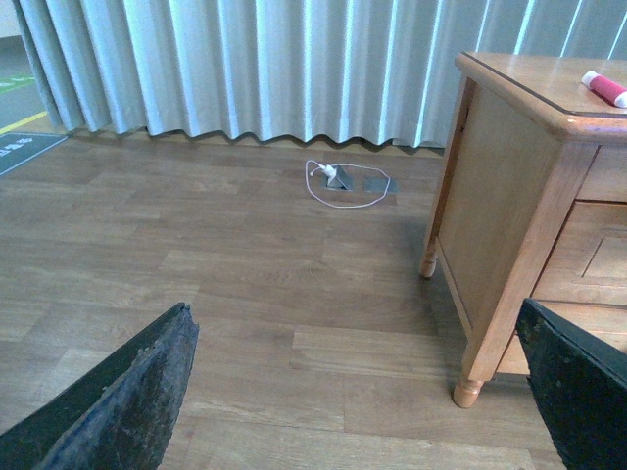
**Question:** Distance of point (575, 416) from the lens? A rough figure will do.
**Answer:** 79 mm

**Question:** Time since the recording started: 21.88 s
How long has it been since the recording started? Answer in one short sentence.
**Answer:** It has been 21.88 s since the recording started.

**Question:** What's the spatial distance between the nightstand located at (509, 196) and the marker located at (604, 88)? A rough figure will do.
**Answer:** 169 mm

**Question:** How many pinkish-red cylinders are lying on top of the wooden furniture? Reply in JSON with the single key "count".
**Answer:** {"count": 1}

**Question:** Depth check: which is nearer the camera, the marker located at (604, 88) or the nightstand located at (509, 196)?
**Answer:** the marker

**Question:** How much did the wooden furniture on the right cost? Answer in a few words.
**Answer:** Can't tell from the photo

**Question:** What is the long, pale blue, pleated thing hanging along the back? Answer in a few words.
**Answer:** A curtain

